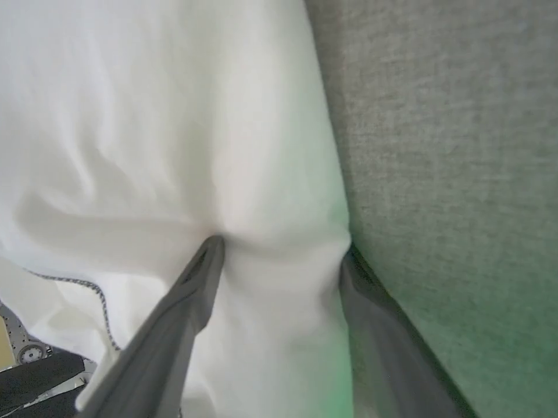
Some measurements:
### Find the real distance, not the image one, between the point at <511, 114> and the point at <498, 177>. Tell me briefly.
13 millimeters or so.

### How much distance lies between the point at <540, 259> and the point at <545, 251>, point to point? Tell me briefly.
2 millimeters

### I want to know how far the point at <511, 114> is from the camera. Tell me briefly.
Depth: 54 millimeters.

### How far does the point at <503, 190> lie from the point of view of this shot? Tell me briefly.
Around 60 millimeters.

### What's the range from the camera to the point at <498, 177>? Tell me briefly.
Its depth is about 60 millimeters.

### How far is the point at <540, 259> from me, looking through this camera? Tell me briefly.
The camera is 59 millimeters from the point at <540, 259>.

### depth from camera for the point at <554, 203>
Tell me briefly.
Its depth is about 54 millimeters.

